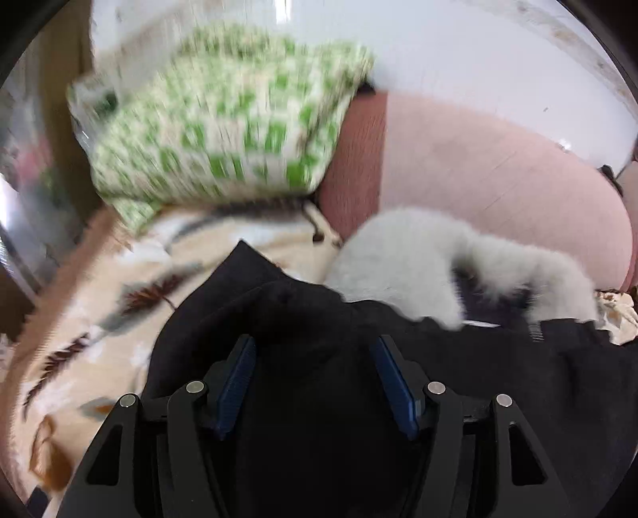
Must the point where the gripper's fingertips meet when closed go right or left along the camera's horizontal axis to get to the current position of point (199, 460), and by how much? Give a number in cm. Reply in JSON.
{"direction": "left", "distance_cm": 2.9}

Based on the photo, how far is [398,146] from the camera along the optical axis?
0.928 feet

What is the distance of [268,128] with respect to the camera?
208 millimetres

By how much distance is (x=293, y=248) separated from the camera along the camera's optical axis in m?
0.33

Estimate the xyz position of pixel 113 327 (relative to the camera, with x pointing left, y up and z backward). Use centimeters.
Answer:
(26.7, -6.9, -23.8)

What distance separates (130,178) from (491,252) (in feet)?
1.72

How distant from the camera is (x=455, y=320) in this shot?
0.17 metres

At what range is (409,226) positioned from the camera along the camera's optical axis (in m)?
0.21

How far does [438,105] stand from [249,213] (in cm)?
36.4

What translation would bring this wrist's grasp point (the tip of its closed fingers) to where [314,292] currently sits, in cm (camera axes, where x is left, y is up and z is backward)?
(0.1, 2.6, -1.0)

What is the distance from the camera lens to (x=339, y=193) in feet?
1.09

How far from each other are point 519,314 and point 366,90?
1.419 ft

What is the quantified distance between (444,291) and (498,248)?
107 mm

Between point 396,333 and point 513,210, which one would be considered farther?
point 513,210

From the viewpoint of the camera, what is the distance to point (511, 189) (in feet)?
0.80

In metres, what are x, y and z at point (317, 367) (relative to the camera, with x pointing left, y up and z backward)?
(-0.001, -0.045, -0.115)

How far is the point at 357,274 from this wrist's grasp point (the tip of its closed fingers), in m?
0.09

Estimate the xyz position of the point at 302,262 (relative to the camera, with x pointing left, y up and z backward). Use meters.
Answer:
(0.016, 0.016, -0.315)

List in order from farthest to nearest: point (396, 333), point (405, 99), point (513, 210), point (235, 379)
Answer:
point (405, 99) → point (513, 210) → point (396, 333) → point (235, 379)

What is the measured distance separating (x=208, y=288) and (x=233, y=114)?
18.9 centimetres

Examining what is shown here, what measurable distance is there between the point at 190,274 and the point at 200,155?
0.487 ft

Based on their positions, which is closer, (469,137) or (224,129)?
(224,129)

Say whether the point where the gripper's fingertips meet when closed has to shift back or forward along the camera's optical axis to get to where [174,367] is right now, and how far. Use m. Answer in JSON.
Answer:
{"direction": "back", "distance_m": 0.020}

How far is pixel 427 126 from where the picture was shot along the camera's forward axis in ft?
0.90

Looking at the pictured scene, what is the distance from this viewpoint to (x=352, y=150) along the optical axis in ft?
1.00

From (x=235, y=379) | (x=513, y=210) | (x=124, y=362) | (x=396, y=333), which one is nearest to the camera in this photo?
(x=235, y=379)
